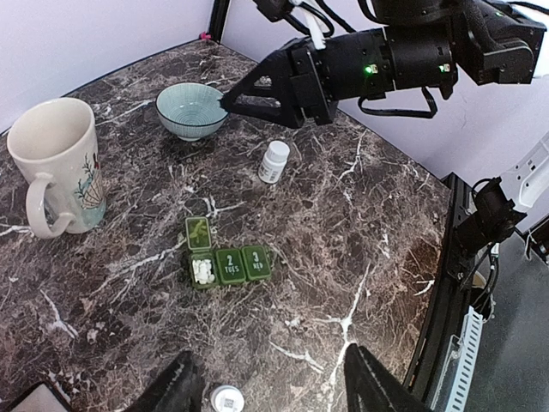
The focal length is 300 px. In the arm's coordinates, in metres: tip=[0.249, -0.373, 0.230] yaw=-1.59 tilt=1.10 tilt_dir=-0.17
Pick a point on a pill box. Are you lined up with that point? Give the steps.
Pill box: pixel (227, 263)
Where the gripper would land if it went straight down: (213, 387)
Offset right in the image: about 0.003 m
Offset up in the image: about 0.131 m
Image right, in the arm's axes = (cos(yaw), sin(yaw)) = (cos(-1.59), sin(-1.59)) = (-0.019, -1.000)
Image up, in the arm's axes = (-sin(yaw), cos(yaw)) = (1.000, -0.019)
Move = offset right * image right + offset up * image up = 0.003 * (-0.019, -1.000) + 0.131 * (1.000, -0.019) = (0.131, -0.005) m
Goal = tip + move = (0.249, -0.373) + (0.131, -0.005) = (0.380, -0.378) m
Distance to move = sqrt(0.131^2 + (-0.005)^2) = 0.131 m
Lined up (within 0.02 m)? 0.131 >= 0.02, so no
